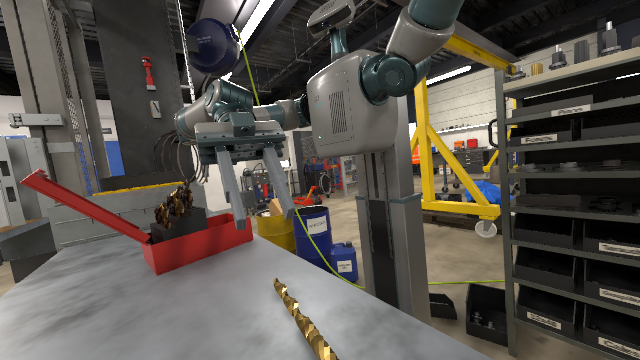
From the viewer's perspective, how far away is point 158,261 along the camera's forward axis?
0.368 m

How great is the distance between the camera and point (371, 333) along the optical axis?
197 millimetres

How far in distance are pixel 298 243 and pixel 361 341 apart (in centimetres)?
204.3

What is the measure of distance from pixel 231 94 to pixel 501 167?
1.216 m

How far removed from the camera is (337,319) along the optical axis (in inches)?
8.63

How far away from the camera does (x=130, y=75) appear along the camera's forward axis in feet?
4.604

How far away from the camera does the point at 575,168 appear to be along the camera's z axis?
35.48 inches

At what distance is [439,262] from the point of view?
2.153 m

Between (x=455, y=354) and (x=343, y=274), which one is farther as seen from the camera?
(x=343, y=274)

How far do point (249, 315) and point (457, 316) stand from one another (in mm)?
1715

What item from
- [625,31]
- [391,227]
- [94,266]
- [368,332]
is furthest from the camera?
[625,31]

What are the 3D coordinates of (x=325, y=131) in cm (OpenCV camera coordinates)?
(1.9, -16.5, 76.7)

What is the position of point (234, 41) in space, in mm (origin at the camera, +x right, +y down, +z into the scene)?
(-675, -1093, 1778)

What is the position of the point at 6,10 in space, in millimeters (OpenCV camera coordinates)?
(-1049, -567, 754)

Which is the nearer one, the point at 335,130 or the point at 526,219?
the point at 335,130

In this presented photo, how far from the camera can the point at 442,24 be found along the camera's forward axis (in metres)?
0.441

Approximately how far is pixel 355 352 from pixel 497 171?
5444 millimetres

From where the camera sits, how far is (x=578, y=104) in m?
0.895

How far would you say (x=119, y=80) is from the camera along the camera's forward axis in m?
1.373

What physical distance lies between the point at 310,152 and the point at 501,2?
18.919 ft

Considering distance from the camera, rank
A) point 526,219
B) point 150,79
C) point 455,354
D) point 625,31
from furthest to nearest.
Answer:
point 625,31, point 150,79, point 526,219, point 455,354

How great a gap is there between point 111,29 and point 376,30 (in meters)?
4.609

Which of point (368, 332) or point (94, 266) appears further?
point (94, 266)
